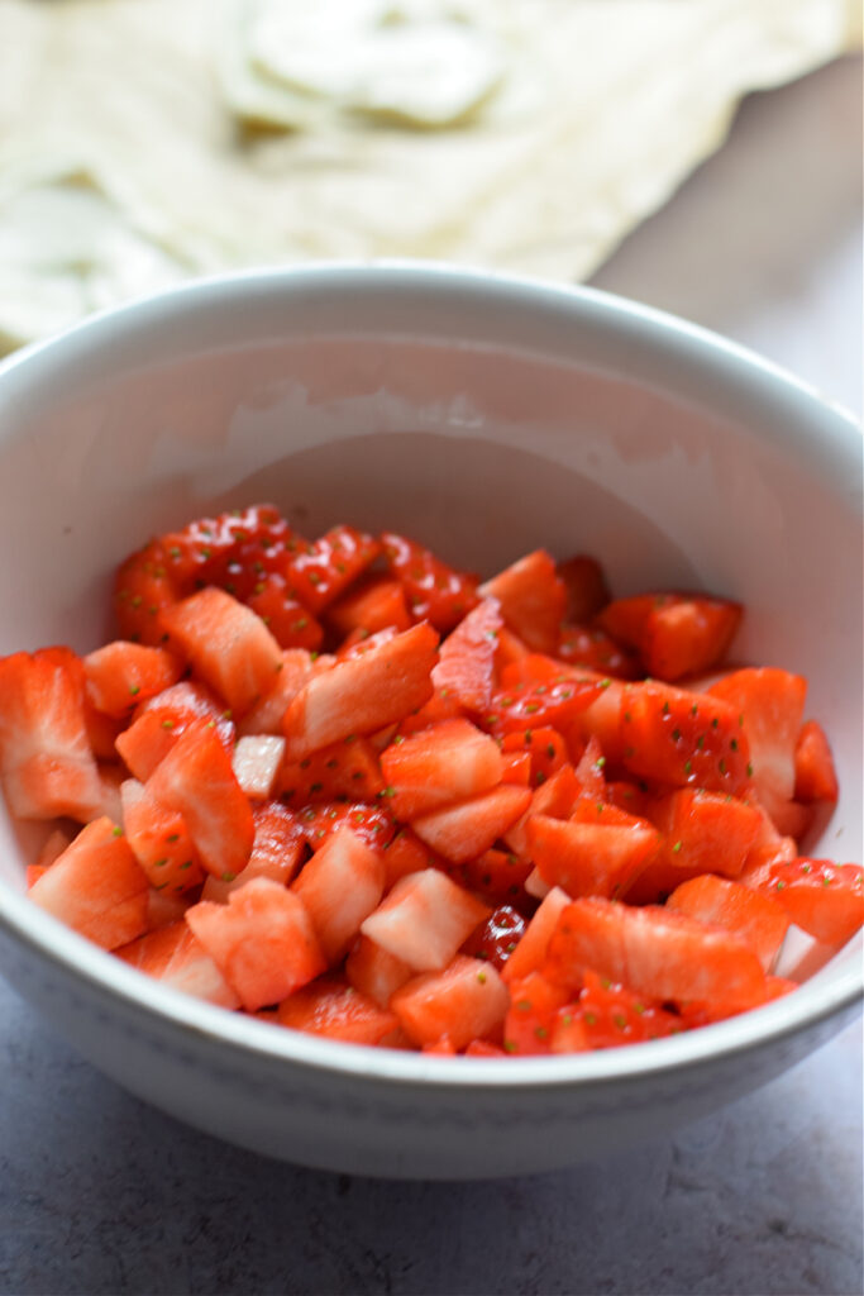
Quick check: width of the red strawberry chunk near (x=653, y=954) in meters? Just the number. 0.011
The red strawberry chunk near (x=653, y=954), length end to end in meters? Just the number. 0.028
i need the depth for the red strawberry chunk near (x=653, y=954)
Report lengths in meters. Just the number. 0.268
